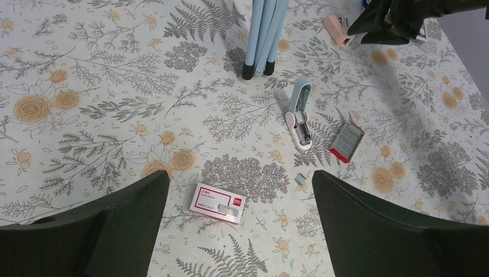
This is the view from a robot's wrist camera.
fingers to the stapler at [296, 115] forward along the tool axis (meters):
0.203
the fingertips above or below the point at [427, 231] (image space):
above
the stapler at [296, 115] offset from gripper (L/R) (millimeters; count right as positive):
82
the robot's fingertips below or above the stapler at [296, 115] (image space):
below
